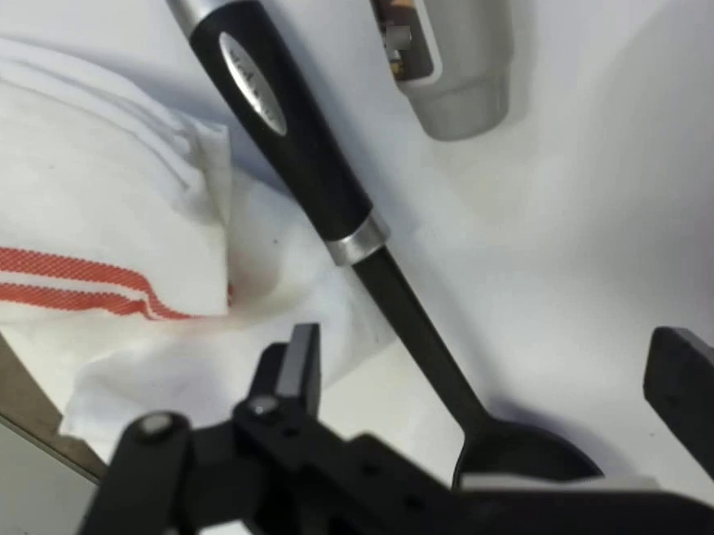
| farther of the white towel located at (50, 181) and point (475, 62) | the white towel located at (50, 181) |
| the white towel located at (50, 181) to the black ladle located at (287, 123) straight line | 3.9 inches |
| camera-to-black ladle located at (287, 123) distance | 8.2 inches |
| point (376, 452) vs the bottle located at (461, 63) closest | point (376, 452) |
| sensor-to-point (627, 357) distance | 10.1 inches |
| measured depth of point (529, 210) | 9.2 inches |
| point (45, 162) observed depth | 9.0 inches |
